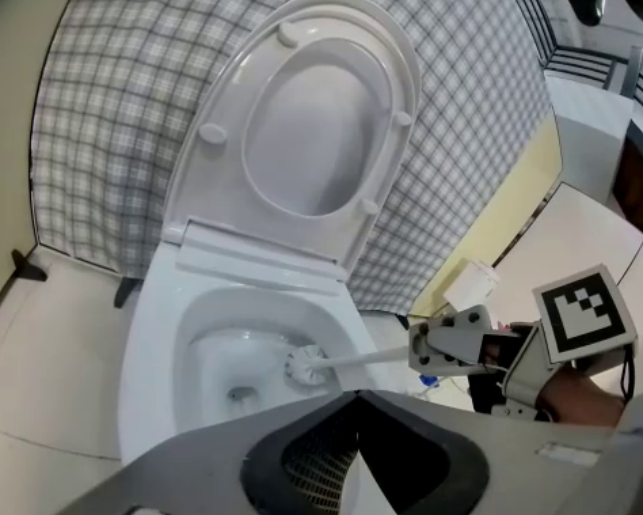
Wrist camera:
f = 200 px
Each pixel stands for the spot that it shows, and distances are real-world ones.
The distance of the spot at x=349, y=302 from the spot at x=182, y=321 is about 12.1in.
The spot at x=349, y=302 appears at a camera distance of 16.7in.
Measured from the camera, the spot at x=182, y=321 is 8.8in away.
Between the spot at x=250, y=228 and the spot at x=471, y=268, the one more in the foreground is the spot at x=250, y=228.
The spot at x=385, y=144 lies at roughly 14.2in from the camera.
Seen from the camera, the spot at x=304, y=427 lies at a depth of 2.3in.
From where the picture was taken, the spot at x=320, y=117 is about 14.2in away.
